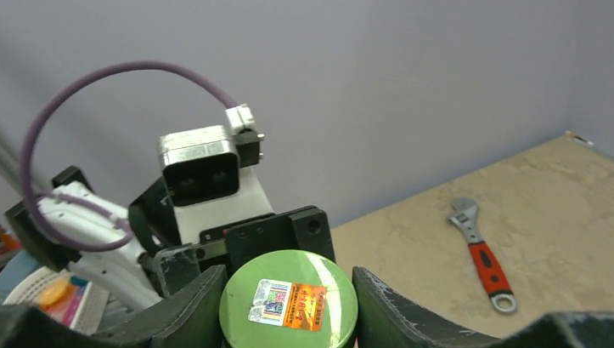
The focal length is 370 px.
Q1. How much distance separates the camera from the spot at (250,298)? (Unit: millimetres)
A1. 122mm.

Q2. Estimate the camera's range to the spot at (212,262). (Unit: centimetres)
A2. 21.8cm.

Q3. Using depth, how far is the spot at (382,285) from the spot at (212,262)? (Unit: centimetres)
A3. 13.1cm.

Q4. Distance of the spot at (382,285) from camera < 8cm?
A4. Nope.

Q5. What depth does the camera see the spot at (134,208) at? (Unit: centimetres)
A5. 27.1cm.

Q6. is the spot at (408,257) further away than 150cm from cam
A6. Nope.

